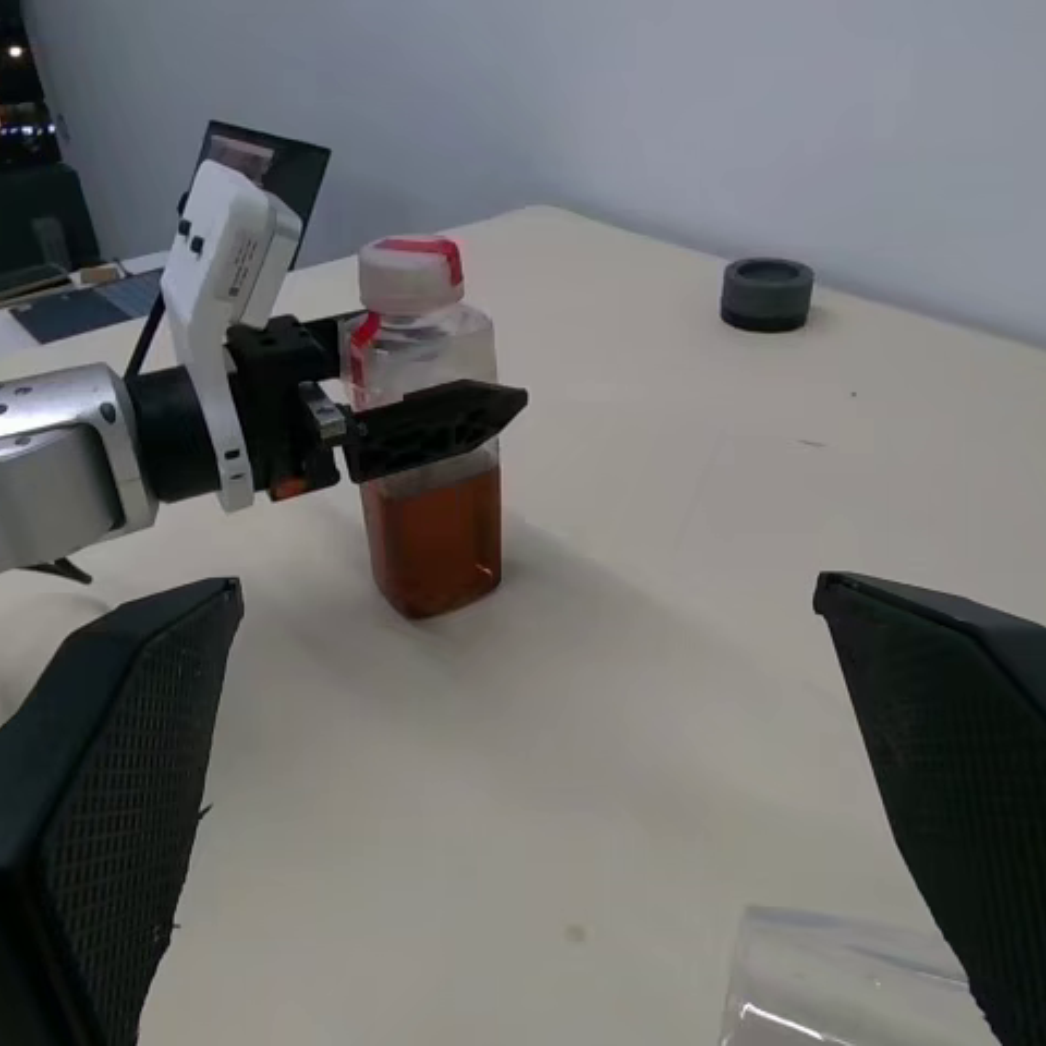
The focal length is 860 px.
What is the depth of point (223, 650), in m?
0.095
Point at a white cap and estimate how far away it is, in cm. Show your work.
Pixel: (408, 273)
Edges: (360, 275), (463, 275)
Span in the image = 463 - 360 = 103 px
Physical span: about 3.7 cm
Distance from the camera = focal length * physical span / span in the image = 860 * 3.7 / 103 = 30.9 cm
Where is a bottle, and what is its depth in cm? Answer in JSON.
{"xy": [434, 517], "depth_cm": 35.4}
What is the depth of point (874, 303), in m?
0.637
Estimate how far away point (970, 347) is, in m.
0.570
